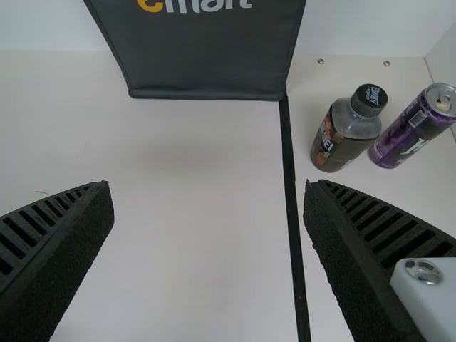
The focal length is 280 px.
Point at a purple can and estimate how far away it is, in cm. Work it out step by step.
Position in the image: (417, 127)
Edge pixels: (403, 110), (427, 142)
Apparent span = √((427 - 403)² + (142 - 110)²) = 40 px
Physical span ≈ 5.6 cm
Distance from the camera = focal length × physical span / apparent span = 280 × 5.6 / 40 = 39.2 cm
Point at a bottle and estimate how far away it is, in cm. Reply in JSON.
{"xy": [345, 131], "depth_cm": 37.5}
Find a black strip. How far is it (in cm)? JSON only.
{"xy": [291, 172], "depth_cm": 48.3}
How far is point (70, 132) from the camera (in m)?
0.508
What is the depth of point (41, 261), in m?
0.070
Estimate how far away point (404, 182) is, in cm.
47.9
